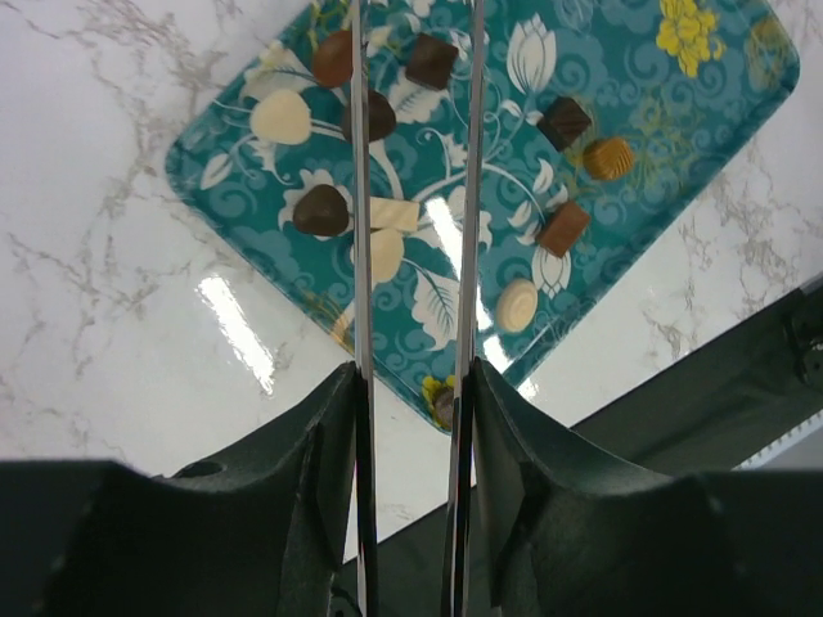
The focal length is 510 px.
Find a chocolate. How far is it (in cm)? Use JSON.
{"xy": [432, 58], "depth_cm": 30.1}
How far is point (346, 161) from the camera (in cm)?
31.8
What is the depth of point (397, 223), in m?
0.317
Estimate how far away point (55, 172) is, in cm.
28.9
